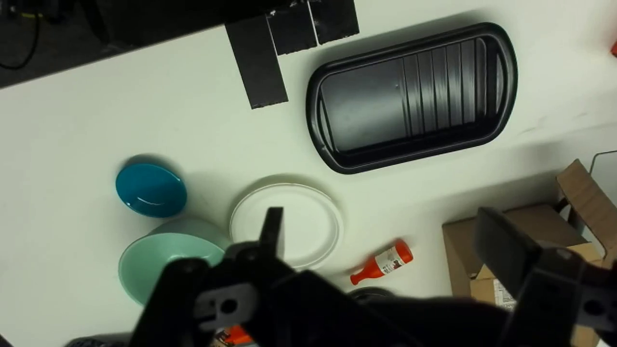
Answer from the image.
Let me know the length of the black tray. The length of the black tray is about 10.1 inches.
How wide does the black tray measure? The estimated width of the black tray is 5.9 inches.
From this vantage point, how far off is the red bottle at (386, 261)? The camera depth at the red bottle at (386, 261) is 22.1 inches.
